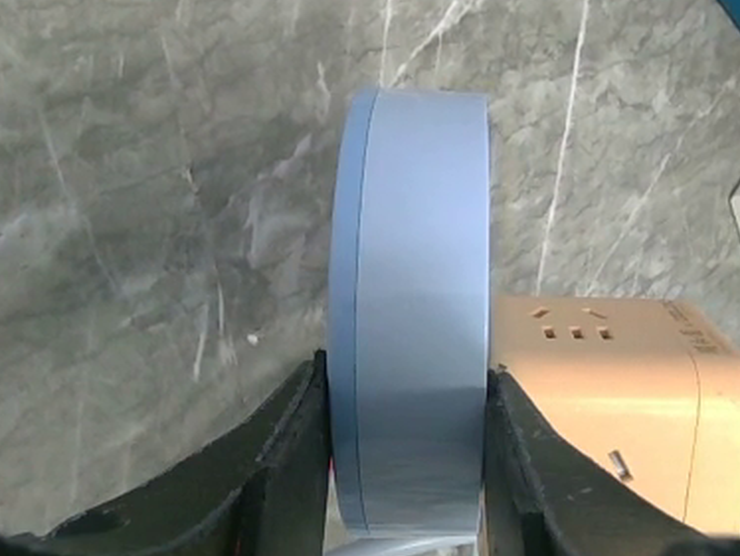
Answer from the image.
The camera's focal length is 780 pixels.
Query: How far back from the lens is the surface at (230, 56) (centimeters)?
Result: About 24.3 centimeters.
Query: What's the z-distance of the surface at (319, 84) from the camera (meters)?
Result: Approximately 0.263 meters.
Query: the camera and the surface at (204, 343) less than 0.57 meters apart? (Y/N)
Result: Y
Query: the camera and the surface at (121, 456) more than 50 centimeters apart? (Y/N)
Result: N
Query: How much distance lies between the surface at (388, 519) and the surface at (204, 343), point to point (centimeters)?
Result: Somewhere around 12.1 centimeters.
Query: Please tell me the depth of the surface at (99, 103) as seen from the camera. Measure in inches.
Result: I'd say 8.8 inches.
